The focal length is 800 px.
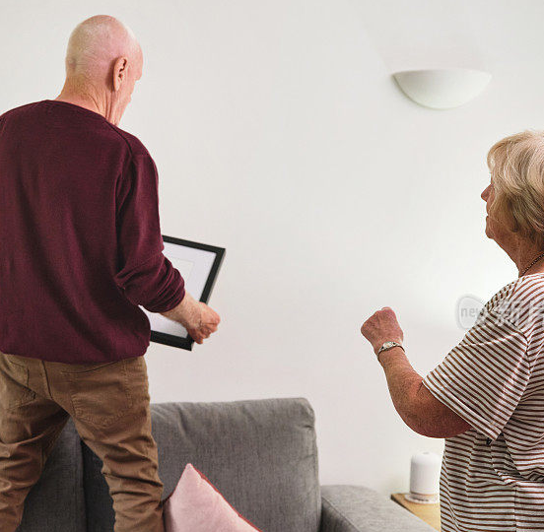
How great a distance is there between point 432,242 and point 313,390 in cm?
62

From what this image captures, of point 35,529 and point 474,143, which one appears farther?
point 474,143

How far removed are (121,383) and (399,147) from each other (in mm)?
1245

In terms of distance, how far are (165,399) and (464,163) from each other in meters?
1.23

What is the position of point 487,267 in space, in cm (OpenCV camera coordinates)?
(71, 1, 266)

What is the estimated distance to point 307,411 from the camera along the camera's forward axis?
2312 mm

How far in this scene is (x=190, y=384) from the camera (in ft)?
8.18

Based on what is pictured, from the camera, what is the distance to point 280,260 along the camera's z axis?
255 cm

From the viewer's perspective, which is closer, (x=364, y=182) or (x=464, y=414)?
(x=464, y=414)

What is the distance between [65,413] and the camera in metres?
1.99

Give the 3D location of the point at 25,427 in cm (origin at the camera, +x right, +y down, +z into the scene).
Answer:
(-59, 39, 191)

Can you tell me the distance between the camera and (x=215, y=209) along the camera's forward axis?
2.51 metres

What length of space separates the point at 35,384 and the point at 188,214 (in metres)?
0.82

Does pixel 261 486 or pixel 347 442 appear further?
pixel 347 442

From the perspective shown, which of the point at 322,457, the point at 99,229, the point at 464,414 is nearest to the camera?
the point at 464,414

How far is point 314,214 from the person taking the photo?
2.57 meters

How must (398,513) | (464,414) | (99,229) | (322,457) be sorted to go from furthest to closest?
(322,457) > (398,513) > (99,229) > (464,414)

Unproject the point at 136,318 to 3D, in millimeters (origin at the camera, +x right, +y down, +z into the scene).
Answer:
(-330, 129, 1953)

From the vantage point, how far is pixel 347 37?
2563 mm

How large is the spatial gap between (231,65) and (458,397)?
5.04 ft

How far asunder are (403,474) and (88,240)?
54.4 inches

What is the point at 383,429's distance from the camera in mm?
2605

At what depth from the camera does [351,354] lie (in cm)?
258
